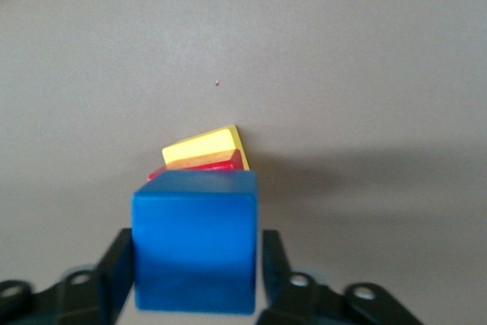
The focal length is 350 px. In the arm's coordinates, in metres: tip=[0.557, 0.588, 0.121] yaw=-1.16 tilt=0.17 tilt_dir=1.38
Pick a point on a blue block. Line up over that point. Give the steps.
Blue block: at (194, 242)
Where the gripper would land: (202, 248)
Error right in the image ~ 0.001 m
Error up in the image ~ 0.010 m
Image right, in the arm's axes = (cos(yaw), sin(yaw)) = (cos(-1.16), sin(-1.16)) = (0.399, -0.917)
Image up, in the arm's axes = (-sin(yaw), cos(yaw)) = (0.917, 0.399)
Move = error right * image right + error up * image up = 0.001 * (0.399, -0.917) + 0.010 * (0.917, 0.399) = (0.010, 0.003) m
Target = tip + move = (0.557, 0.588) + (0.010, 0.003) = (0.567, 0.591) m
Distance to move = sqrt(0.010**2 + 0.003**2) = 0.010 m
Already lined up (within 0.02 m)? 0.010 < 0.02, so yes
